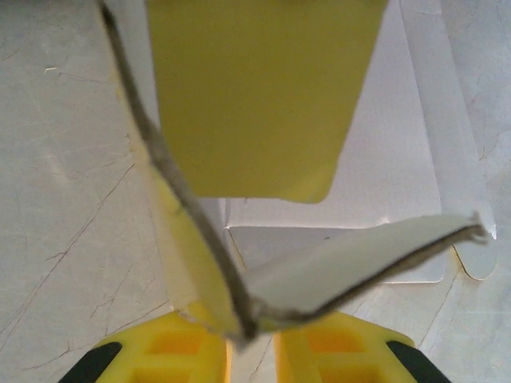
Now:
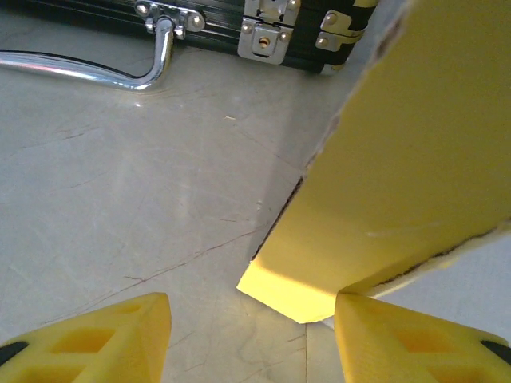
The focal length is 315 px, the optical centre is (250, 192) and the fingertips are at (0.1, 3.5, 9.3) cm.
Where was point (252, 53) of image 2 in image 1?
out of view
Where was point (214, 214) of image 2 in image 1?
[92, 165]
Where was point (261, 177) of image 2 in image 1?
[115, 112]
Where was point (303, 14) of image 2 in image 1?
out of view
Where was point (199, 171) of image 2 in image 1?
[53, 136]
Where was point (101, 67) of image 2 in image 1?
out of view
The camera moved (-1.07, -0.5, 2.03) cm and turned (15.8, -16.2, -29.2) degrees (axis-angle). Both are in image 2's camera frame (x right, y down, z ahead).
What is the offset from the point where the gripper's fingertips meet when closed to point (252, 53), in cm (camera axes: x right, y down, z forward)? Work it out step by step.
Match in image 1: out of view, so can't triangulate
Estimated depth: about 17.7 cm
Right of the camera = (x - centre x) * depth / focal length = (252 - 250) * 17.7 / 315 = 0.1 cm
Down from the camera = (y - centre y) * depth / focal length = (53 - 192) * 17.7 / 315 = -7.8 cm
Offset = (right, down, depth) - fingertips = (0.1, -7.8, 17.7) - (0.1, 3.5, 9.3) = (0.0, -11.3, 8.4) cm
If I closed now, would that point be between the fingertips? no
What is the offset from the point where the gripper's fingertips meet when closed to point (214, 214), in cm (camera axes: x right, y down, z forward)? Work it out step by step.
Match in image 1: (92, 165)
Lens distortion: small
Without the rotation = (92, 165) rotated by (-15.8, 16.2, 29.2) degrees = (199, 202)
Disparity in x = 199 - 214 = -15 px
Pixels from centre = 199 - 250 = -51 px
Depth = (focal length * move right - pixels from centre * move ahead) / disparity = (315 * (-1.07) - (-51) * 2.03) / (-15) = (-337.05 - (-103.53)) / (-15) = -233.52 / (-15) = 15.6 cm
Right of the camera = (x - centre x) * depth / focal length = (214 - 250) * 15.6 / 315 = -1.8 cm
Down from the camera = (y - centre y) * depth / focal length = (214 - 192) * 15.6 / 315 = 1.1 cm
Offset = (right, down, depth) - fingertips = (-1.8, 1.1, 15.6) - (0.1, 3.5, 9.3) = (-1.9, -2.4, 6.3) cm
If I closed now, would that point be between the fingertips? no
